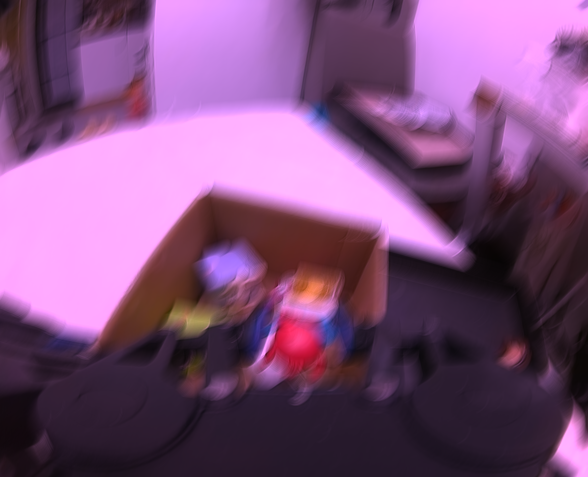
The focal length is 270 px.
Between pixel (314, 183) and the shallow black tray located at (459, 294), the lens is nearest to the shallow black tray located at (459, 294).
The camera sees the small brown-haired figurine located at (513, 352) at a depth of 0.211 m.
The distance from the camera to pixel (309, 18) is 1.192 m.
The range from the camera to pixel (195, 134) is 0.506 m.
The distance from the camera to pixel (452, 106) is 0.732 m.
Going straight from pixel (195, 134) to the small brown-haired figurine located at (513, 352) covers 0.635 m.
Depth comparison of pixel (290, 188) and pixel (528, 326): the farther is pixel (290, 188).
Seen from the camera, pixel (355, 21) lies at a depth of 0.631 m.
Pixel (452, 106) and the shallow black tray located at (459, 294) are 0.746 m apart.
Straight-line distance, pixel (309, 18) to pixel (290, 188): 1.453 m.
